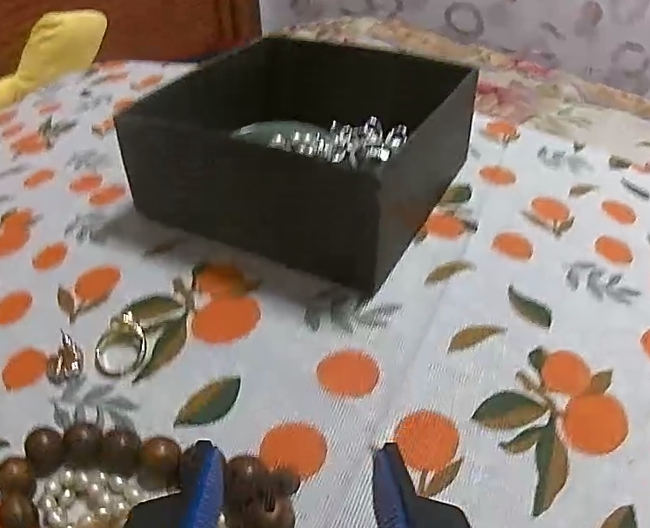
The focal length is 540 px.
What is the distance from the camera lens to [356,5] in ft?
6.808

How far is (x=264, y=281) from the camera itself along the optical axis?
0.715 feet

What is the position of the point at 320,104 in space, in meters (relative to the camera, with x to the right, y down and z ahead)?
(-0.002, -0.094, 0.306)

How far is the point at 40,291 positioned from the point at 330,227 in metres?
0.133

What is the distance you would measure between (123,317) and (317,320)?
0.254 feet

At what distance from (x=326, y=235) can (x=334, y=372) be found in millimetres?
52

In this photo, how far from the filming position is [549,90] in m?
1.149

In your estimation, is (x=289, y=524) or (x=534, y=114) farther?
(x=534, y=114)

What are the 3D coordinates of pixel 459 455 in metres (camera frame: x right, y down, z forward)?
(0.042, 0.058, 0.154)

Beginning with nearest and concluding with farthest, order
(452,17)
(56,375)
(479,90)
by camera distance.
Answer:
(56,375)
(479,90)
(452,17)

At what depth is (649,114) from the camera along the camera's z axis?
3.561 feet

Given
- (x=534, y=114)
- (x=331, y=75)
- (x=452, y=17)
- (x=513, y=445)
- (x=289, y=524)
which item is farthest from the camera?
(x=452, y=17)

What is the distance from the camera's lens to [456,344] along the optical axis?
0.189 m

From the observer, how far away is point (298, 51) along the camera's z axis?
11.66 inches

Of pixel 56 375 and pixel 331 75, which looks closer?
pixel 56 375

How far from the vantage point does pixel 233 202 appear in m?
0.216

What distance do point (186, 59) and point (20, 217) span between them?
1.063 metres

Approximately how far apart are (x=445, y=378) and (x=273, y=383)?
5.9cm

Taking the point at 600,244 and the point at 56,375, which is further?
the point at 600,244

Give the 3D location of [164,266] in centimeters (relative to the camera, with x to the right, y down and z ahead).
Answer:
(-7.0, 0.0, 22.7)

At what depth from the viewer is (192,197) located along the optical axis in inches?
8.93

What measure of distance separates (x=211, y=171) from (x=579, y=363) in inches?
6.30

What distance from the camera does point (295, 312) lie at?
0.204 metres
